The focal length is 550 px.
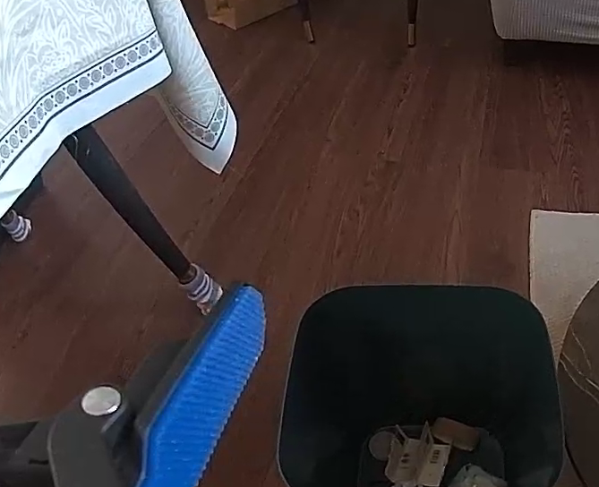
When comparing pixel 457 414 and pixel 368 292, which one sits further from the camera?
pixel 457 414

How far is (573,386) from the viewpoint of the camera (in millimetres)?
542

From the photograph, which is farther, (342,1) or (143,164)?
(342,1)

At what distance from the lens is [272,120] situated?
125.3 cm

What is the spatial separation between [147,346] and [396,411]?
418 millimetres

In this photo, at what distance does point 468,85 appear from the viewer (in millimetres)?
1215

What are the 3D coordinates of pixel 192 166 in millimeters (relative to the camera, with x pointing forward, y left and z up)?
(1183, 238, 159)

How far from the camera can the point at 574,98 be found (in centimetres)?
111.0

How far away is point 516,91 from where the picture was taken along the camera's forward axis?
3.838ft

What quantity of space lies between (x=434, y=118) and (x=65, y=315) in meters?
0.86

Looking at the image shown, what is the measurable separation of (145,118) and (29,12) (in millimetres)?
974

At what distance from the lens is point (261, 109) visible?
129.5 centimetres

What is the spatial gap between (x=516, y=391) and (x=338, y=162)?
0.66 metres

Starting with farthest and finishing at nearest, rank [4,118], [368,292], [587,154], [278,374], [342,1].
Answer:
[342,1], [587,154], [278,374], [368,292], [4,118]

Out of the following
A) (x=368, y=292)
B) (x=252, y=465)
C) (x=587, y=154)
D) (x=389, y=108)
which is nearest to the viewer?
(x=368, y=292)

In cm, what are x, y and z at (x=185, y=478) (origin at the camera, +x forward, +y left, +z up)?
(8.9, 2.2, -4.1)

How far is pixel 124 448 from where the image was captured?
0.08 meters

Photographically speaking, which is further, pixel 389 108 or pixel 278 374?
pixel 389 108

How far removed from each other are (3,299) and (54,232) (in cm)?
19.2

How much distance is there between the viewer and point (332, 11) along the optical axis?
1.64m

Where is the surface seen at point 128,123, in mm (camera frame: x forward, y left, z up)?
(1361, 454, 287)

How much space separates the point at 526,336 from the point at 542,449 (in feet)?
0.36

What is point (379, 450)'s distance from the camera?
67.1 cm
